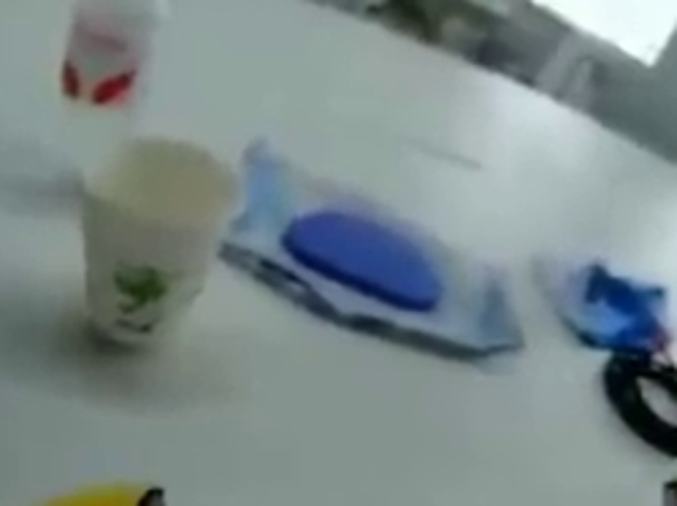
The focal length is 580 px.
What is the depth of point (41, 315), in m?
0.235
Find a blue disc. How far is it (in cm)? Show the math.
Pixel: (350, 250)
Edge pixels: (294, 223), (440, 288)
Size in pixels = sqrt((440 - 294)**2 + (288 - 223)**2) = 160 px
Physical size ~ 10.6 cm
Depth = focal length * physical size / size in pixels = 580 * 10.6 / 160 = 38.4 cm
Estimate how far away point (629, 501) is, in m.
0.308
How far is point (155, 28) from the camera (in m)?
0.277
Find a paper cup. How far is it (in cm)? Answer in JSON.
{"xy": [174, 188], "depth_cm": 25.4}
